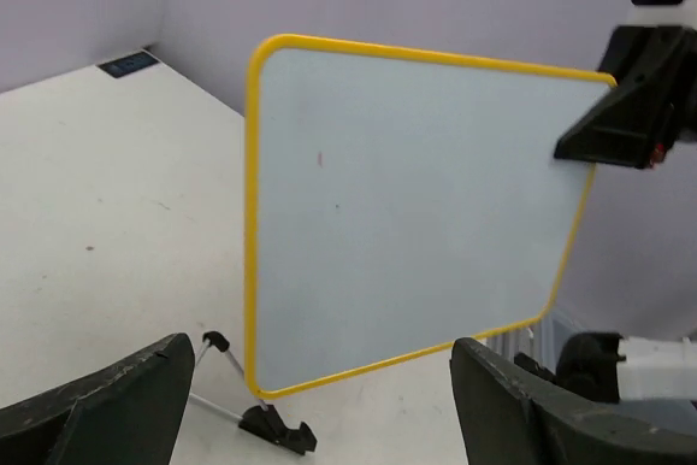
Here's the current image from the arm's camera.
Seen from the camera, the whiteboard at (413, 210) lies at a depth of 0.304 meters.
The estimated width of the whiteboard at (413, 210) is 0.208 meters.
